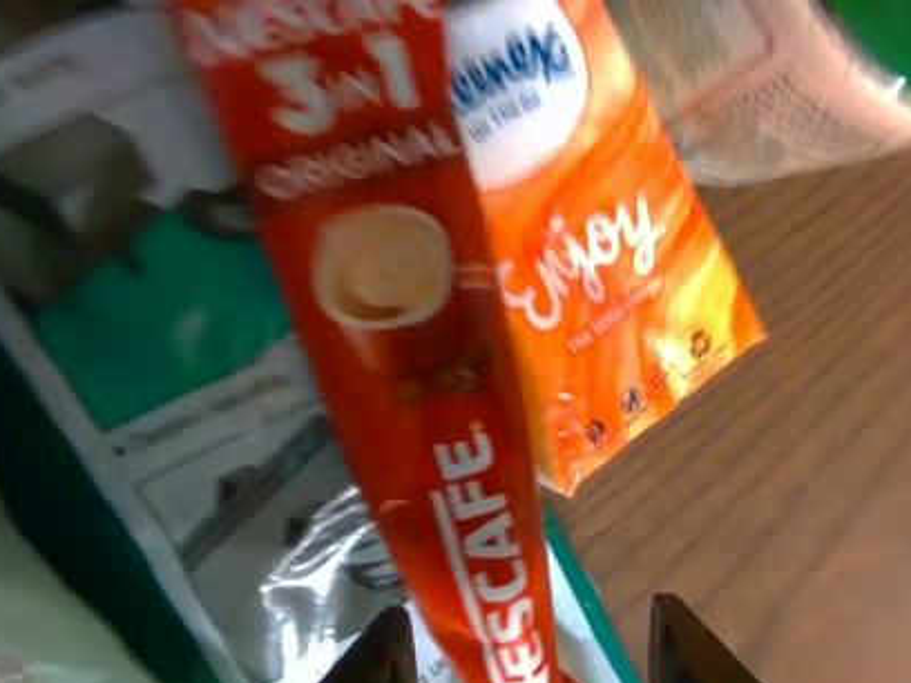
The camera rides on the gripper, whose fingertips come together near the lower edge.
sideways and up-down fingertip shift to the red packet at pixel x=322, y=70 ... 2.3 cm to the left and 7.1 cm up
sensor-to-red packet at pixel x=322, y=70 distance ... 8.7 cm
